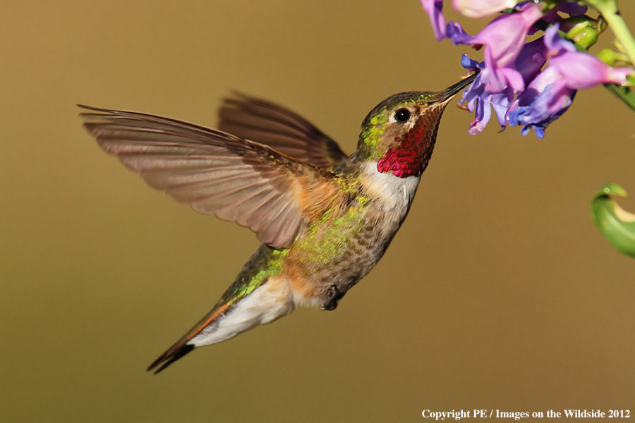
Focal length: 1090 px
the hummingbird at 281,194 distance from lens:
24.4 cm
